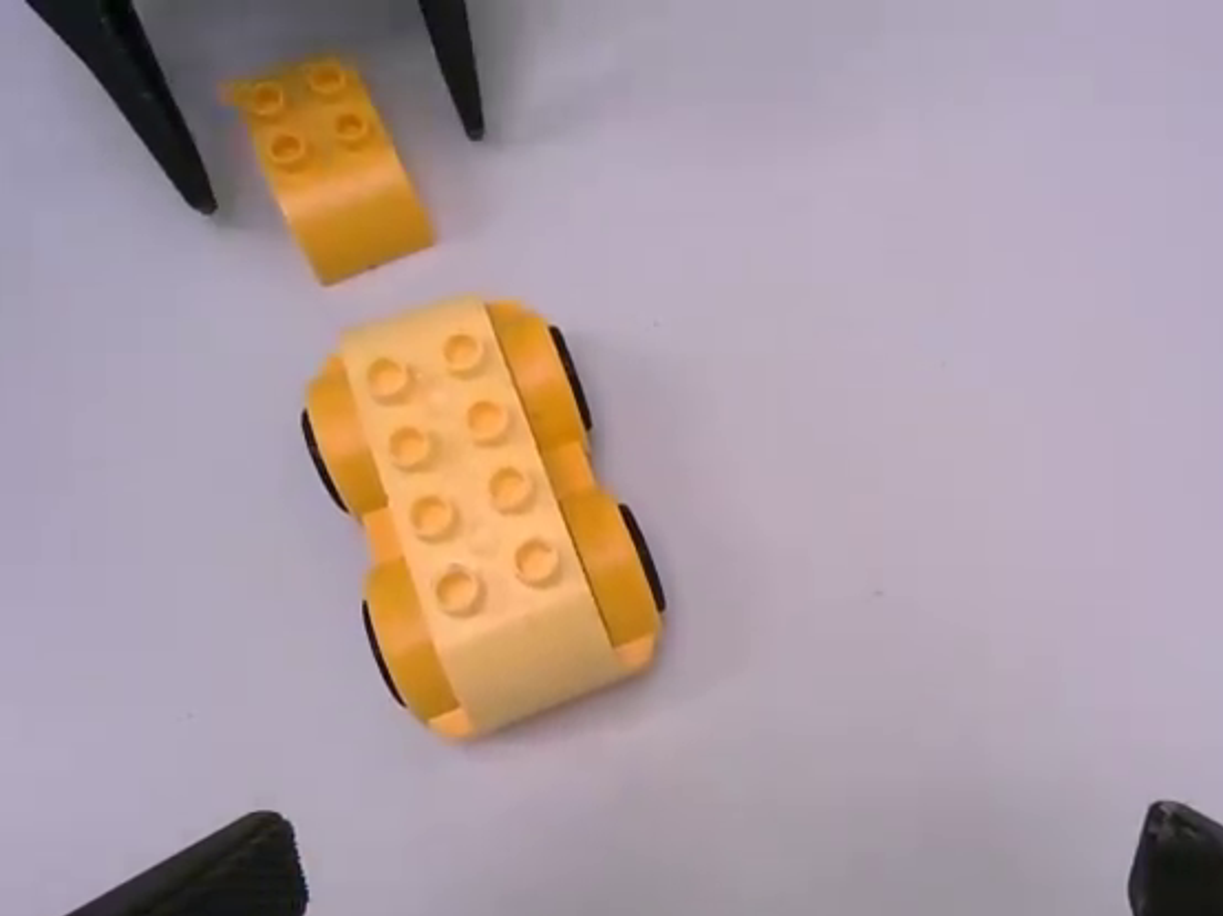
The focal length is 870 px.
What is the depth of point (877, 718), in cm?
20.6
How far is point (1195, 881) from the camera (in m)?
0.082
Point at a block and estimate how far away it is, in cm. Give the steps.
Position in the image: (325, 153)
Opposite edges: (285, 68), (378, 263)
Span in pixels = √((378 - 285)² + (263 - 68)²) = 216 px
Real span ≈ 5.5 cm
Depth = focal length × real span / span in pixels = 870 × 5.5 / 216 = 22.2 cm
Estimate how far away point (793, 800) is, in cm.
20.0
